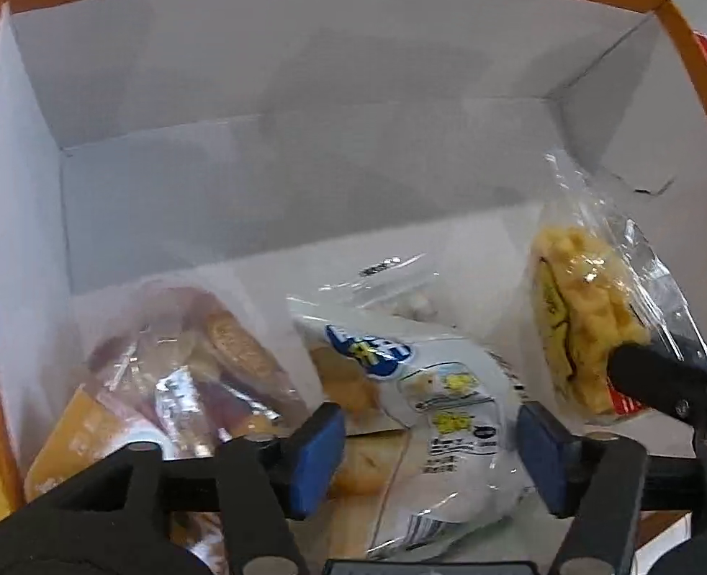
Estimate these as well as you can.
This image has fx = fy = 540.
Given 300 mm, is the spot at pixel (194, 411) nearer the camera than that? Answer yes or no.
yes
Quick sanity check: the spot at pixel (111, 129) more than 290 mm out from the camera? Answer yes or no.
no
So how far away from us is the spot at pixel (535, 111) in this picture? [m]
about 0.302 m
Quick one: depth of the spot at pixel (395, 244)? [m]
about 0.261 m
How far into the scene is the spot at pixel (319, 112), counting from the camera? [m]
about 0.264 m
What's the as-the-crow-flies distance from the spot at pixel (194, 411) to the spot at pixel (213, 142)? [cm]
about 14.7 cm
